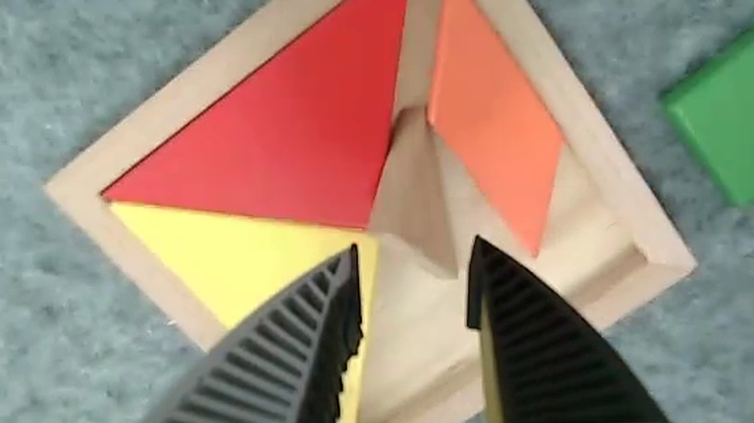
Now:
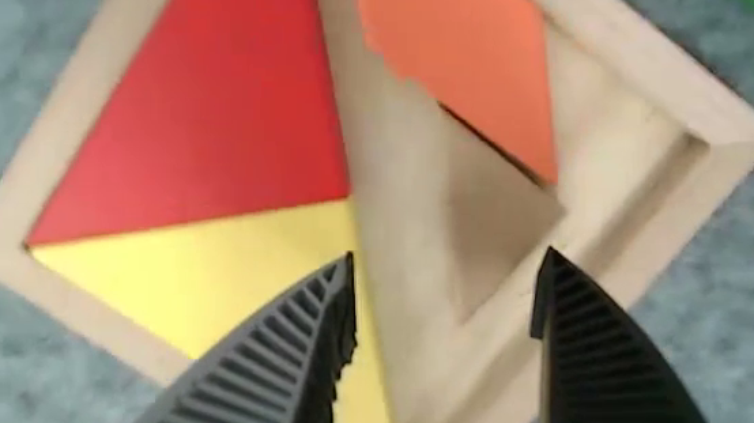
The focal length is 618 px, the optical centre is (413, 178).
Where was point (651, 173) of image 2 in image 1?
[600, 265]
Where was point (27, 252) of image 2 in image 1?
[105, 203]
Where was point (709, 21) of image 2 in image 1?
[674, 170]
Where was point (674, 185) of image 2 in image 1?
[614, 280]
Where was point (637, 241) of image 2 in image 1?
hidden
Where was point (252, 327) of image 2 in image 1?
on the gripper
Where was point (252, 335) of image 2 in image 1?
on the gripper
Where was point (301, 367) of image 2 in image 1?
on the gripper
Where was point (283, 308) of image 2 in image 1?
on the gripper
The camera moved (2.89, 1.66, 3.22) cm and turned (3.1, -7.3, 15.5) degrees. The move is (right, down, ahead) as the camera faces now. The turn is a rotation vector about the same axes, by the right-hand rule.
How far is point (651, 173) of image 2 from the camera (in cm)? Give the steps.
In image 1: (600, 265)
Lens distortion: small
Without the rotation = (600, 265) rotated by (-3.1, 7.3, -15.5) degrees = (713, 237)
Parallax in y = 237 − 173 = 64 px
Pixels from centre = 237 − 178 = 59 px
Depth = (focal length × move down − pixels from centre × move ahead) / parallax = (618 × 1.66 − 59 × 3.22) / 64 = (1025.88 − 189.98) / 64 = 835.9 / 64 = 13.1 cm
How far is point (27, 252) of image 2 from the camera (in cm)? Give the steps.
In image 1: (105, 203)
Lens distortion: small
Without the rotation = (105, 203) rotated by (-3.1, 7.3, -15.5) degrees = (216, 302)
Parallax in x = 216 − 27 = 189 px
Pixels from centre = 216 − 413 = -197 px
Depth = (focal length × move right − pixels from centre × move ahead) / parallax = (618 × 2.89 − (-197) × 3.22) / 189 = (1786.02 − (-634.34)) / 189 = 2420.36 / 189 = 12.8 cm
